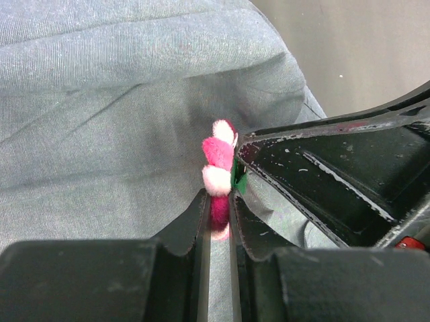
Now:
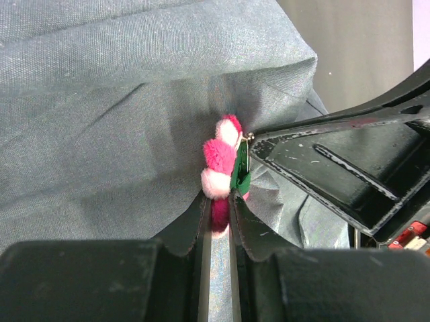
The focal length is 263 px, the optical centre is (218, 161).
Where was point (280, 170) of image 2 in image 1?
moved
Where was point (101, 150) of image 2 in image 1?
[84, 152]
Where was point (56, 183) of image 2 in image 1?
[41, 180]
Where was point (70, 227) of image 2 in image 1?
[53, 220]
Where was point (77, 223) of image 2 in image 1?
[60, 213]
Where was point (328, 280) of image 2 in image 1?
on the gripper
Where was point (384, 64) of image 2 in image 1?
[416, 67]
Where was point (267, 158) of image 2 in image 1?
moved
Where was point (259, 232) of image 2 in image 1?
on the gripper
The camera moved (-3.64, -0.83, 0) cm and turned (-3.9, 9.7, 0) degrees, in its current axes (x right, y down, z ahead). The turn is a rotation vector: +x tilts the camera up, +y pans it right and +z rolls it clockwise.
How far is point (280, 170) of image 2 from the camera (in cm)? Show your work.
In image 1: it moved, so can't triangulate
Depth ≈ 14.6 cm
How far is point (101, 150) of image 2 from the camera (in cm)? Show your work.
In image 1: (84, 152)
Lens distortion: small
Corrected for the turn = (84, 152) rotated by (3.9, -9.7, 0) degrees = (21, 132)
Parallax in x = 21 − 101 = -80 px
Pixels from centre = 21 − 218 = -197 px
Depth = (focal length × move right − pixels from centre × move ahead) ÷ parallax = (263 × (-3.64) − (-197) × 0) ÷ (-80) = (-957.32 − 0) ÷ (-80) = -957.32 ÷ (-80) = 12.0 cm
